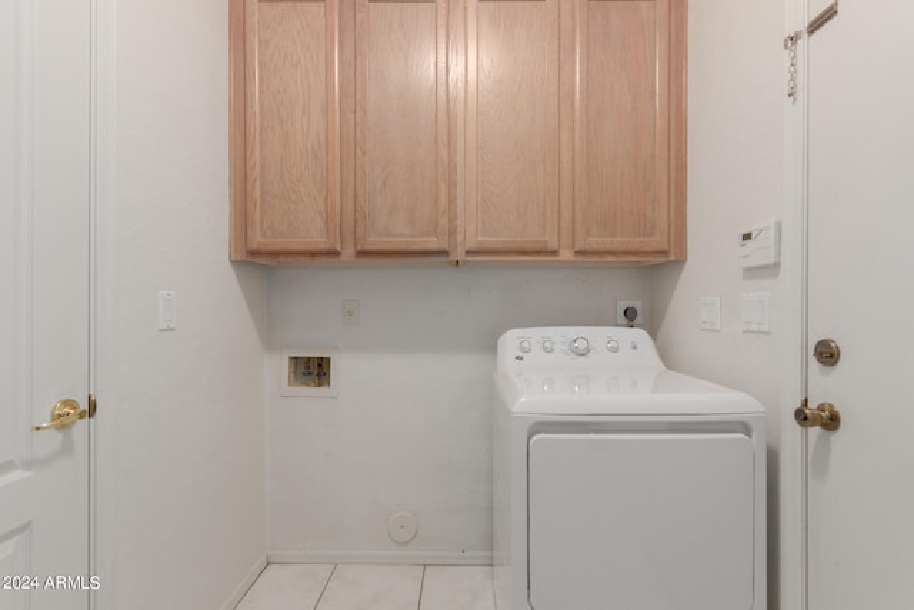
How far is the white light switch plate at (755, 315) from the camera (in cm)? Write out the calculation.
Endpoints: (755, 292), (755, 332)
Physical size: about 11.5 cm
Size in the image = 332 - 292 = 40 px
Focal length: about 430 px
Depth = focal length * physical size / size in the image = 430 * 11.5 / 40 = 123.6 cm
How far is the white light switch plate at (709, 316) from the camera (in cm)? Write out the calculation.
Endpoints: (709, 296), (709, 331)
Physical size: about 11.5 cm
Size in the image = 331 - 296 = 35 px
Depth = focal length * physical size / size in the image = 430 * 11.5 / 35 = 141.3 cm
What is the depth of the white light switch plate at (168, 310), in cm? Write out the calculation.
Endpoints: (166, 290), (166, 331)
Physical size: about 11.6 cm
Size in the image = 331 - 290 = 41 px
Depth = focal length * physical size / size in the image = 430 * 11.6 / 41 = 121.7 cm
